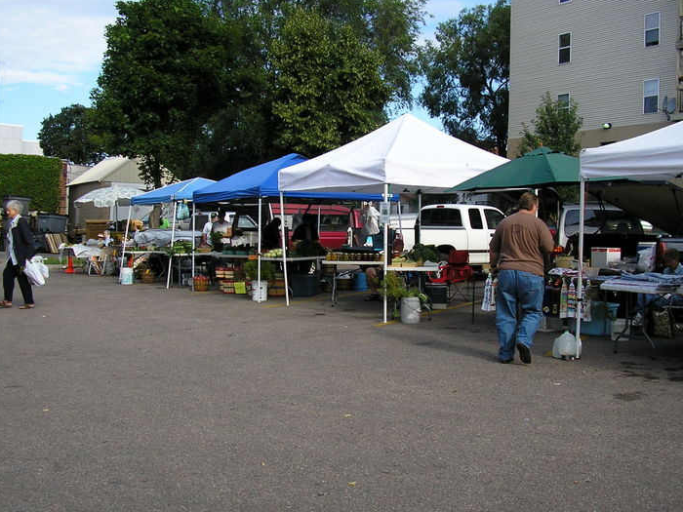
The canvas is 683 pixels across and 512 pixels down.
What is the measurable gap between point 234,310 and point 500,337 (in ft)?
18.9

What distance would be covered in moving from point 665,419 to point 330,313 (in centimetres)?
672

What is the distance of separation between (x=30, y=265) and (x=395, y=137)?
6689 mm

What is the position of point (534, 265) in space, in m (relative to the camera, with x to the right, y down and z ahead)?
(2.10, 0.11, 7.34)

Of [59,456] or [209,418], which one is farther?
[209,418]

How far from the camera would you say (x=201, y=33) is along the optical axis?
1018 inches

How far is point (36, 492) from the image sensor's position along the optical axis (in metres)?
3.87

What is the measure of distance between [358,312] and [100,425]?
6817mm

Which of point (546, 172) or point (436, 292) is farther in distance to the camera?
point (436, 292)

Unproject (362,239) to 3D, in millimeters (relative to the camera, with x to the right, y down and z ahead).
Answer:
(600, -477, 19212)

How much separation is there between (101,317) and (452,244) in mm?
9083

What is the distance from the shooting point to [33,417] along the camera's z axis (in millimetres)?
5326

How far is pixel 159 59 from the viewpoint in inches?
987

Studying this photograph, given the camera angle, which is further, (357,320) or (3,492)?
(357,320)

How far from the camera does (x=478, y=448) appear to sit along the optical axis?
469 cm

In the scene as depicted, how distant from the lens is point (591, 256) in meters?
9.09

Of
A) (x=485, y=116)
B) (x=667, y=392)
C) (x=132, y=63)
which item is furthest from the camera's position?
(x=485, y=116)

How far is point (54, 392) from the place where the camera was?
6.11m

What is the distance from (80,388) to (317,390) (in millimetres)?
2256

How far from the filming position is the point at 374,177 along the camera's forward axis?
10.5 metres

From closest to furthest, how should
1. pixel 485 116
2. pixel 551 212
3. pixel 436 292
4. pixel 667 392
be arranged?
pixel 667 392
pixel 436 292
pixel 551 212
pixel 485 116

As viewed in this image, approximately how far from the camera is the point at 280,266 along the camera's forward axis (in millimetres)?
14165

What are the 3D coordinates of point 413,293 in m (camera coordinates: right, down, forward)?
(1.12, 0.58, 10.49)
